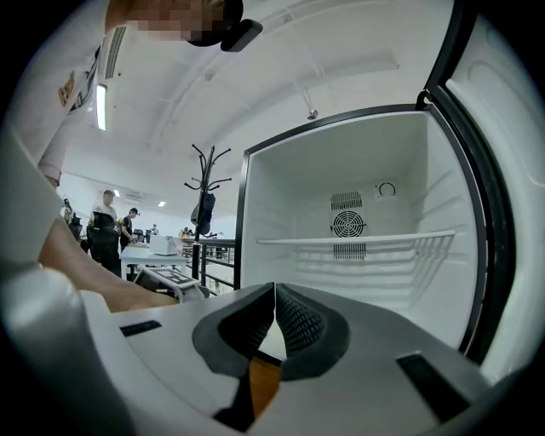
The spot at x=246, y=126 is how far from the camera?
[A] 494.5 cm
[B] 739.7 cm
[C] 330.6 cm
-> C
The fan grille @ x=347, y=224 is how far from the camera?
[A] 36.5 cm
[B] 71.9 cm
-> A
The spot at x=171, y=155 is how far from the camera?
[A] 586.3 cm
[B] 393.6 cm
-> B
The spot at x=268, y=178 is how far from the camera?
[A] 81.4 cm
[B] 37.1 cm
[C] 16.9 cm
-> B
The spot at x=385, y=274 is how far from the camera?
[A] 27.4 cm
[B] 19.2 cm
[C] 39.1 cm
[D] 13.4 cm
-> A
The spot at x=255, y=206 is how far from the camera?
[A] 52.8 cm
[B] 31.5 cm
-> B
